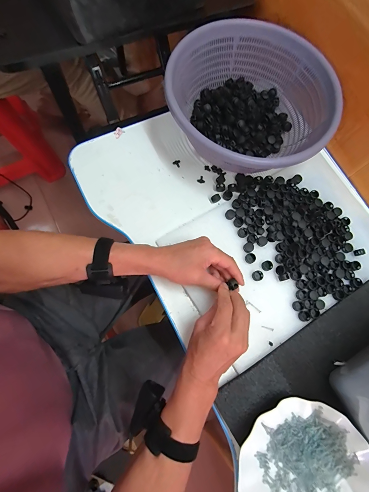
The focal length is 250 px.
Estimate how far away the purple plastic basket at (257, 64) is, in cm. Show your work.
Opposite edges: (164, 93), (342, 93)
True size: about 32.6 cm
Size in the image = 342 - 164 = 178 px
Depth = focal length * true size / size in the image = 250 * 32.6 / 178 = 45.8 cm
